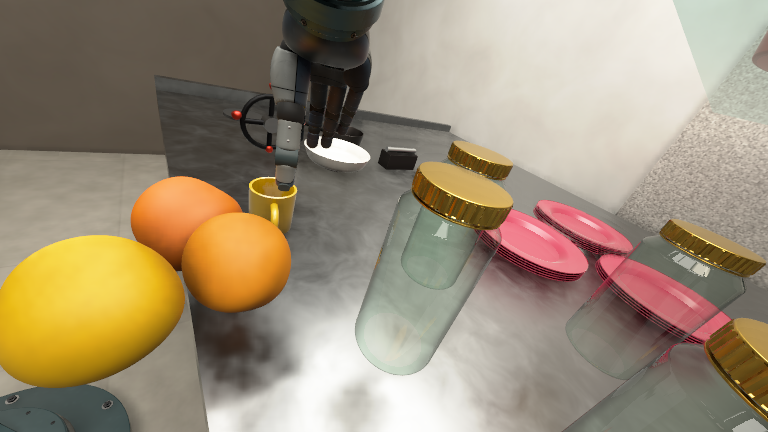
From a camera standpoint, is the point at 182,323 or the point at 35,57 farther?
the point at 35,57

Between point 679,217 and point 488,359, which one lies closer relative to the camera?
point 488,359

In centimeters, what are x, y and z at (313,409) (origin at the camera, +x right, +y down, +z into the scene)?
(-6.6, 18.0, 25.7)

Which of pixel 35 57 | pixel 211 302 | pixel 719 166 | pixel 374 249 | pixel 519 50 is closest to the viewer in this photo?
pixel 211 302

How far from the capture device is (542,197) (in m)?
1.099

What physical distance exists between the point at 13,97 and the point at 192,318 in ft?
8.860

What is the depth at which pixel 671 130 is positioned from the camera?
3.479 feet

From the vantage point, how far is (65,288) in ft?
0.501

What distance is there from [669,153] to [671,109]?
0.566 ft

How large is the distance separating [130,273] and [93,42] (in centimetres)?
264.3

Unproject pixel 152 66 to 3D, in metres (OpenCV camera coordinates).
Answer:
(-1.686, -1.089, 2.006)

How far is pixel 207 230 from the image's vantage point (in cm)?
23.0

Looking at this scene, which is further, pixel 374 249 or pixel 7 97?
pixel 7 97

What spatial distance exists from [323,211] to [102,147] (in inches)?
101.98

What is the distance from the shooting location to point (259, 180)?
44.1 cm

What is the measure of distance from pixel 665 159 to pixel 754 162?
0.681 feet

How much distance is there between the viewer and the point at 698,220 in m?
1.003

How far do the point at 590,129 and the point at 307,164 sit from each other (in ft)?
4.226

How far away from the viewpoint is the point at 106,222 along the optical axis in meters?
1.549

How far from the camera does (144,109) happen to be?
2.111m

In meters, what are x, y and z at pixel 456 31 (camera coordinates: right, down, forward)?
(0.461, -1.173, 1.751)

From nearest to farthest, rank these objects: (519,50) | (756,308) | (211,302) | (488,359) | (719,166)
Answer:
(211,302) < (488,359) < (756,308) < (719,166) < (519,50)

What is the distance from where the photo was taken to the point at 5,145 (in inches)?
71.67
